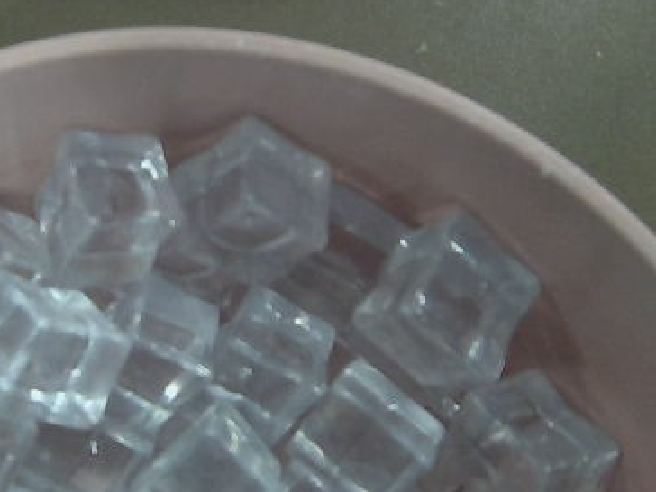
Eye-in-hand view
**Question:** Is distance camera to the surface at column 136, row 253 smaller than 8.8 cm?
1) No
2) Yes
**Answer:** 1

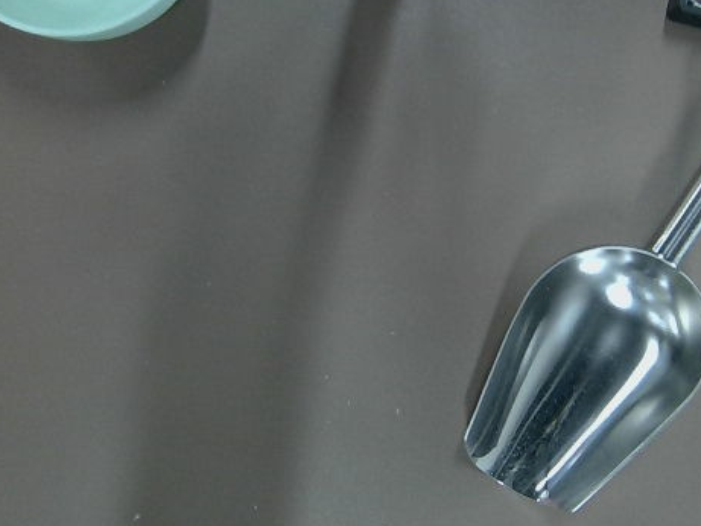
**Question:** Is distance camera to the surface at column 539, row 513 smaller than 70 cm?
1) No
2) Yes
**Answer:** 2

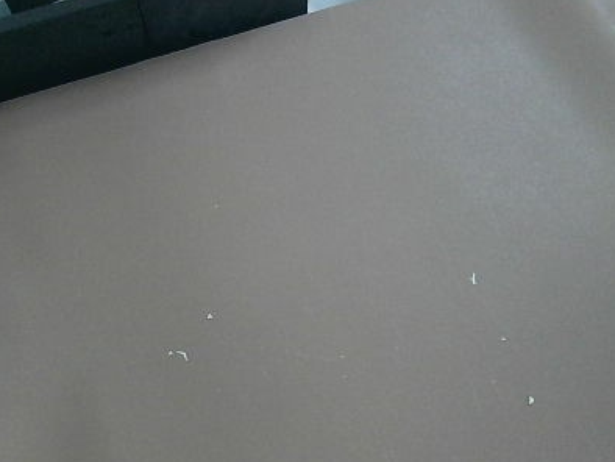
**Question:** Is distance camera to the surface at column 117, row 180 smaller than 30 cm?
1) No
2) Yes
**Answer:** 1

